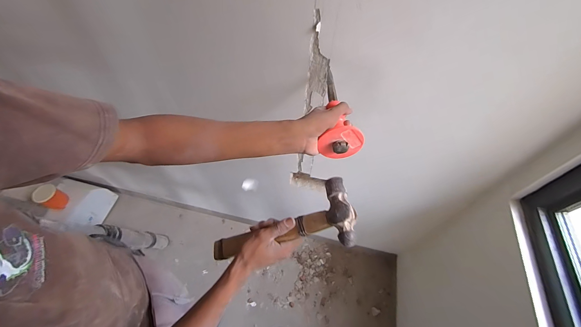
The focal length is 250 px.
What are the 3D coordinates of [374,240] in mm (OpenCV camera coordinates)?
(421, 388, 1285)

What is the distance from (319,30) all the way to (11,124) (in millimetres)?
453

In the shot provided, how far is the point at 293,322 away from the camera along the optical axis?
1.260m

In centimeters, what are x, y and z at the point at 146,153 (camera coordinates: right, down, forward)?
(-21.3, -1.4, 37.8)

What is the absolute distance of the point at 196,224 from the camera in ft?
5.094

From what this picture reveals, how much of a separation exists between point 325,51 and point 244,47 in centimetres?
16.6

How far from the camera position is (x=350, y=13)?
463 millimetres

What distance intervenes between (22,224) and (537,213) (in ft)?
3.083

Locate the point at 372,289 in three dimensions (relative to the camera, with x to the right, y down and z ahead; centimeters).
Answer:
(44.4, 67.5, 137.2)

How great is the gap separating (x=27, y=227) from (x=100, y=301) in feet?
0.517

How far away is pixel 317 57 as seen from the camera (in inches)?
21.03

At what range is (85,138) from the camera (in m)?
0.280

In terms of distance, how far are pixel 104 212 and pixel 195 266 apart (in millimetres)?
637

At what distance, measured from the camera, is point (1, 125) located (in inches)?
8.40

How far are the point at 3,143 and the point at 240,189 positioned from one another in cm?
92.2

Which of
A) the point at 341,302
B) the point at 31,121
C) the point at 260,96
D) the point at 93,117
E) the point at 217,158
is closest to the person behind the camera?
the point at 31,121

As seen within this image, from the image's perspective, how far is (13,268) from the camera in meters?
0.232

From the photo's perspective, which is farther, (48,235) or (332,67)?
(332,67)

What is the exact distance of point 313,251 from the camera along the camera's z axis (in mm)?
1450

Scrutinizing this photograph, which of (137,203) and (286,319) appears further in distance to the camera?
(137,203)

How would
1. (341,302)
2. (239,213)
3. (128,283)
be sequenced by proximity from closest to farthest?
(128,283) < (239,213) < (341,302)

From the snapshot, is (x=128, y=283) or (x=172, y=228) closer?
(x=128, y=283)

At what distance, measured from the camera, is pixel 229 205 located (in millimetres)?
1209
